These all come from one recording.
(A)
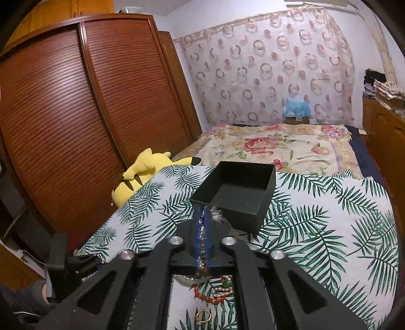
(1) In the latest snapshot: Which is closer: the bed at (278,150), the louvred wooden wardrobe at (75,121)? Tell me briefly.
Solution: Going with the louvred wooden wardrobe.
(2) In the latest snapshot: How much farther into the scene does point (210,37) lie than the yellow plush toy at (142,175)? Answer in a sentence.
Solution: Point (210,37) is farther by 30.2 in.
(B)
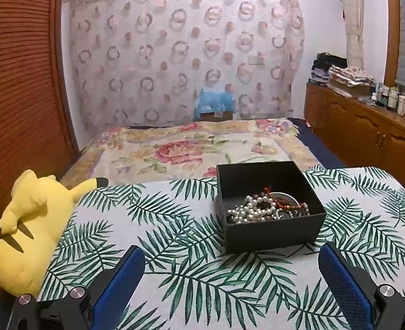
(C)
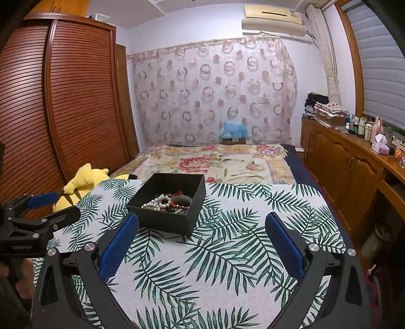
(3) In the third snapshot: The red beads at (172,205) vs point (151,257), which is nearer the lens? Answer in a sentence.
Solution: Point (151,257) is closer to the camera.
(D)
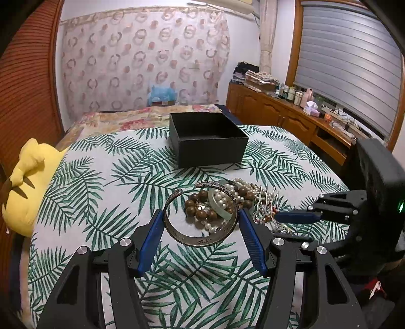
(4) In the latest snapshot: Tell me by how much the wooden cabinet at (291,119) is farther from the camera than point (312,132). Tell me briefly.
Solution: Just about 7.4 in.
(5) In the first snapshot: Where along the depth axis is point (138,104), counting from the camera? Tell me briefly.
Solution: Maybe 39.9 in.
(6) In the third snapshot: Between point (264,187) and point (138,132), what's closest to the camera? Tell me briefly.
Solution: Point (264,187), by the look of it.
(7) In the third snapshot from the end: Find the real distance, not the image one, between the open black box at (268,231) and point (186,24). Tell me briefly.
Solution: About 80.2 in, straight-line.
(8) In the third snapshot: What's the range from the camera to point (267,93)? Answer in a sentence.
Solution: The depth is 67.8 in.
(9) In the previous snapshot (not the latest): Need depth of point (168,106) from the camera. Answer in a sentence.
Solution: It's roughly 81.1 in from the lens.
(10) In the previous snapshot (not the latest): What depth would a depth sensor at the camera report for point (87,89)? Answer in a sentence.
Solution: It's 32.3 in away.
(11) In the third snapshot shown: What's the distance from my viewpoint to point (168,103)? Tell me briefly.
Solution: About 80.4 in.
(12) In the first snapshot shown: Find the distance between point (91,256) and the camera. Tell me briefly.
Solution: Roughly 9.2 in.
